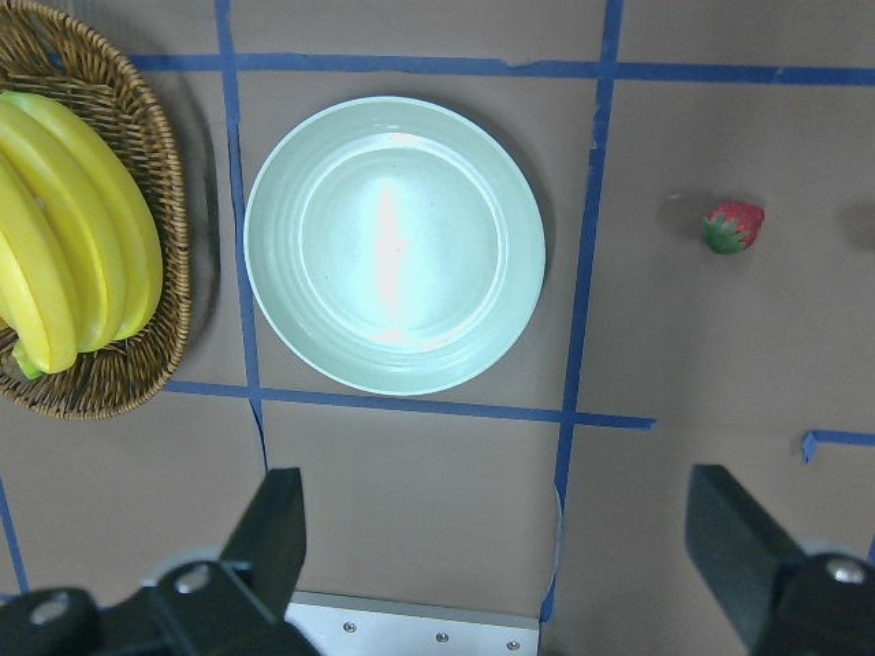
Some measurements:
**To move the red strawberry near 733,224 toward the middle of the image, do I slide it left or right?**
left

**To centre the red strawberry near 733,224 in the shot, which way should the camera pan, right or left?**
right

